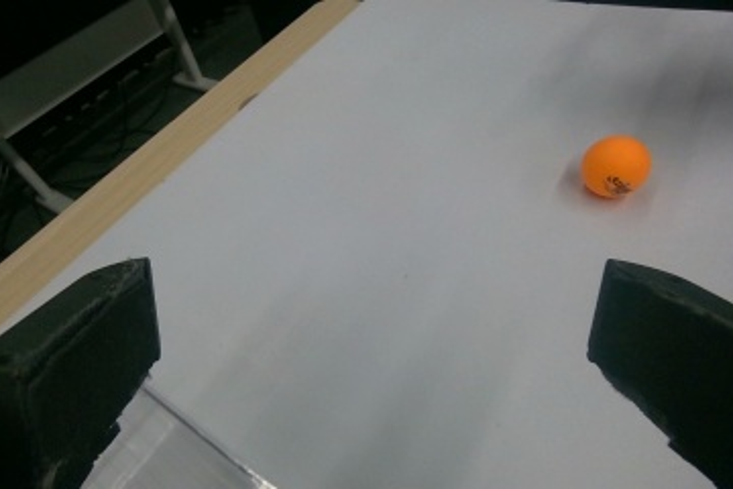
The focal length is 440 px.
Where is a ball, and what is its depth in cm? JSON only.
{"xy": [617, 168], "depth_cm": 28.0}
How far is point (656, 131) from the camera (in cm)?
33.7
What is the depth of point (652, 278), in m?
0.07
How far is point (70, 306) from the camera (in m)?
0.07
